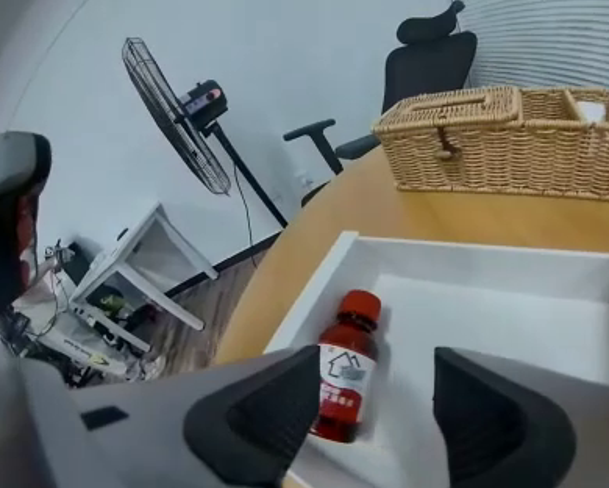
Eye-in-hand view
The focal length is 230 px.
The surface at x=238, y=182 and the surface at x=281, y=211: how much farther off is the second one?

301 mm

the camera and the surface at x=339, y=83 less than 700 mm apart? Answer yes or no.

no

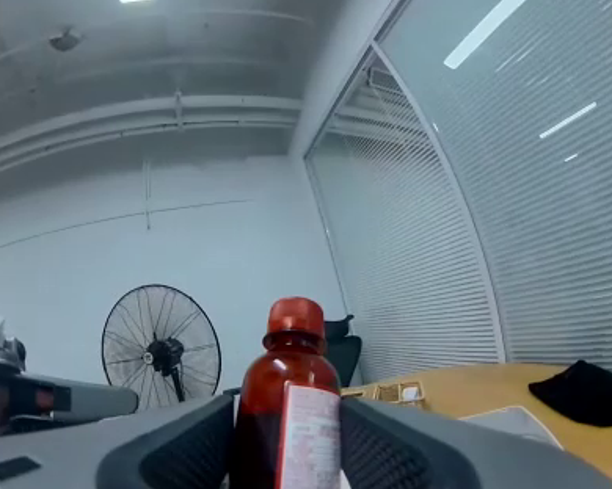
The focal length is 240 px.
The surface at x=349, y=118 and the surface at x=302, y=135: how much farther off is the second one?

546 mm

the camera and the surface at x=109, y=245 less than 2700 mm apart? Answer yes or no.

yes

